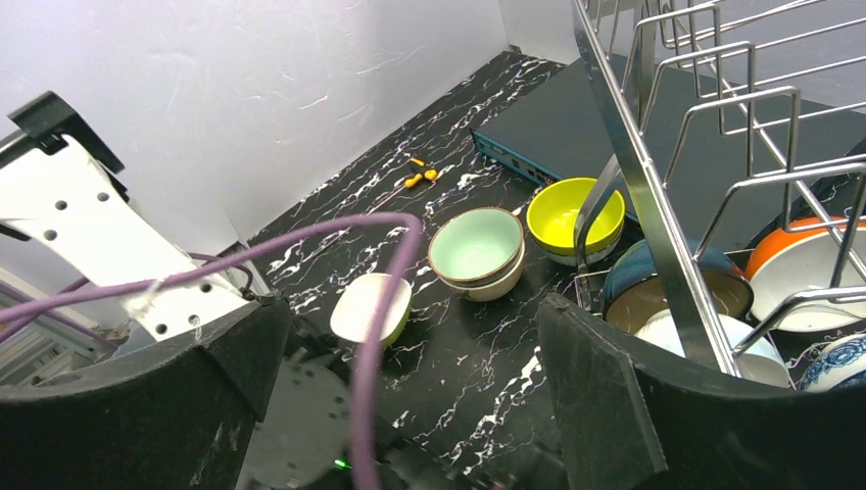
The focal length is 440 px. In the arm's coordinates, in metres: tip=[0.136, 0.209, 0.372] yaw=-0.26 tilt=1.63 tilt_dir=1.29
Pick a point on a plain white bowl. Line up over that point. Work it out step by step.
Plain white bowl: pixel (762, 368)
Spot straight below the gripper: below the picture
Offset right in the picture: about 0.178 m
Offset up in the picture: about 0.064 m
Picture right, in the arm's axes = (cos(yaw), sin(yaw)) = (cos(-0.26), sin(-0.26)) = (0.966, -0.257)
Picture up, in the arm's axes = (-sin(yaw), cos(yaw)) = (0.257, 0.966)
Move = offset right * picture right + offset up * picture up = 0.178 * (0.966, -0.257) + 0.064 * (0.257, 0.966) = (0.188, 0.016) m
Target = tip + move = (0.136, 0.209) + (0.188, 0.016) = (0.324, 0.225) m
Distance to move = sqrt(0.188^2 + 0.016^2) = 0.189 m
Already lined up (within 0.02 m)? 0.189 >= 0.02, so no
